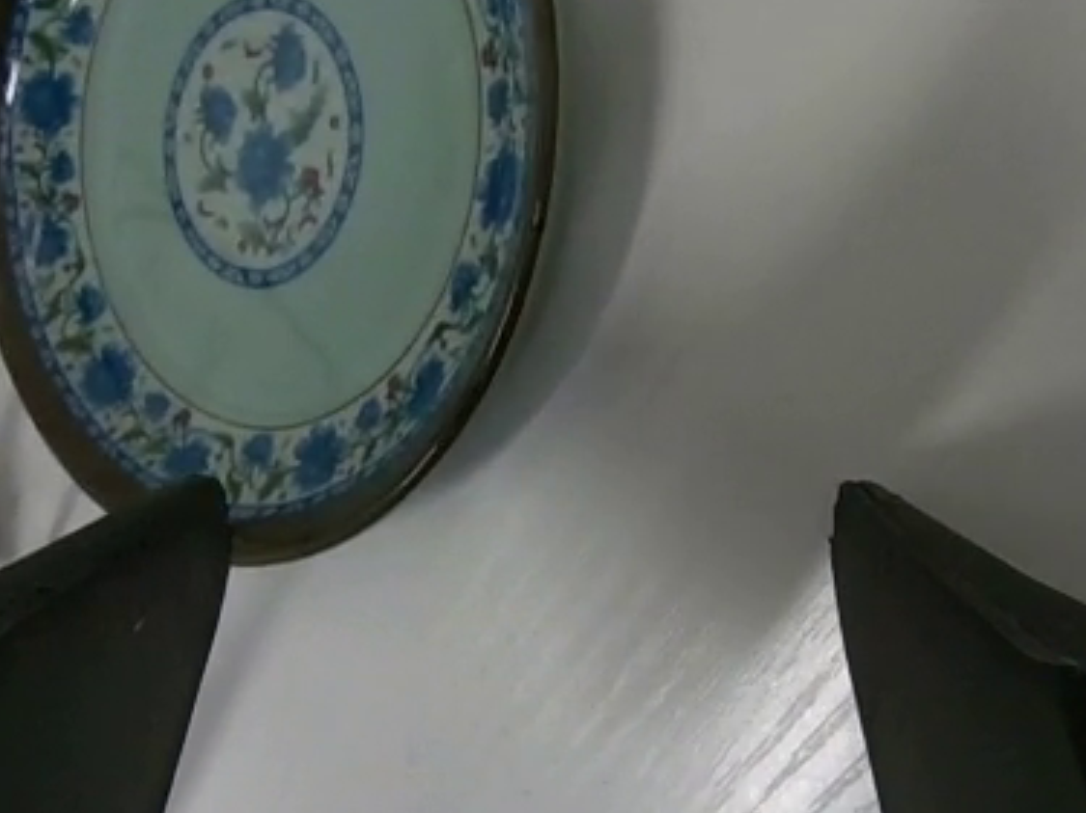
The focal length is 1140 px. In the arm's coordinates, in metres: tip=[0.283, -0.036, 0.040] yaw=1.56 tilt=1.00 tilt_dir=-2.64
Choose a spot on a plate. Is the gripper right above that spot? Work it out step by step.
Plate: pixel (264, 96)
Spot straight below the gripper: (632, 487)
Gap right in the image ~ -0.077 m
Gap up in the image ~ 0.065 m
Image right, in the arm's axes = (cos(yaw), sin(yaw)) = (cos(1.56), sin(1.56)) = (0.011, 1.000)
Image up, in the arm's axes = (-sin(yaw), cos(yaw)) = (-1.000, 0.011)
Move = gap right * image right + gap up * image up = -0.077 * (0.011, 1.000) + 0.065 * (-1.000, 0.011) = (-0.066, -0.076) m
Target = tip + move = (0.283, -0.036) + (-0.066, -0.076) = (0.217, -0.112) m
Length of the move = sqrt((-0.066)**2 + (-0.076)**2) = 0.101 m
Lined up (within 0.02 m)? 0.101 >= 0.02, so no
